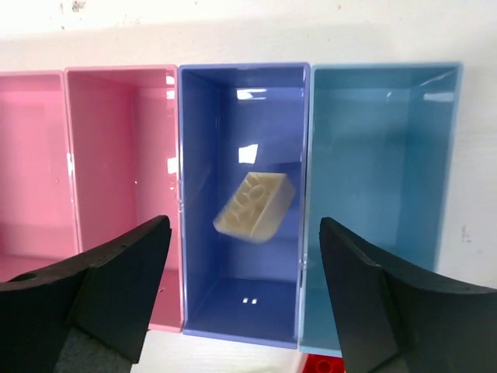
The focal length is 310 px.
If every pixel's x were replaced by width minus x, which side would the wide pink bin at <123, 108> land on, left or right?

right

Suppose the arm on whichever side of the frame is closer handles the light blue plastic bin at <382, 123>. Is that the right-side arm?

yes

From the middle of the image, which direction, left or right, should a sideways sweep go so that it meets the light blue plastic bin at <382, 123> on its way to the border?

right

